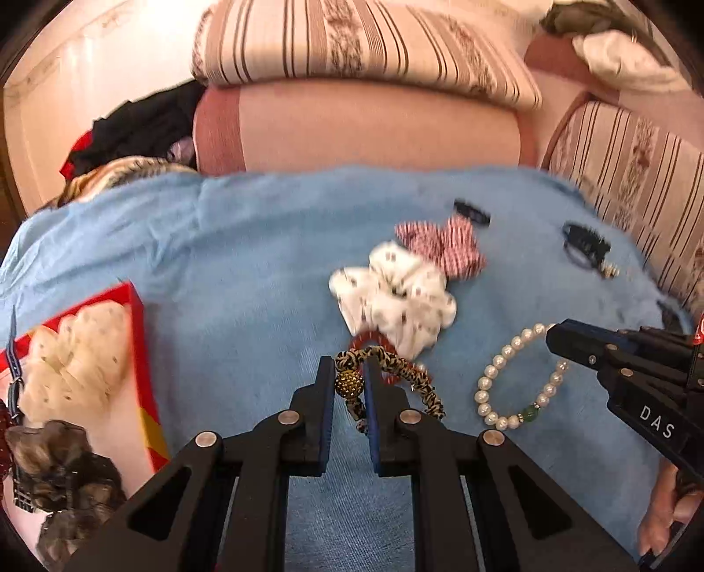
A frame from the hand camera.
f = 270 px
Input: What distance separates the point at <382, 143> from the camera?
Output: around 448mm
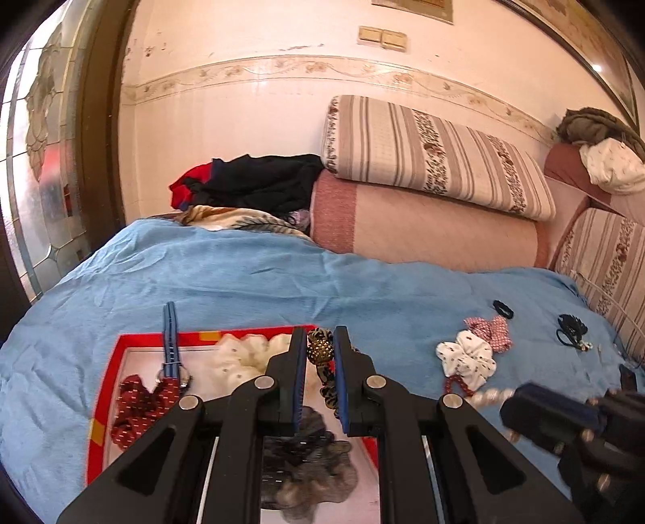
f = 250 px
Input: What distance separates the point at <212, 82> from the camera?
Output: around 657mm
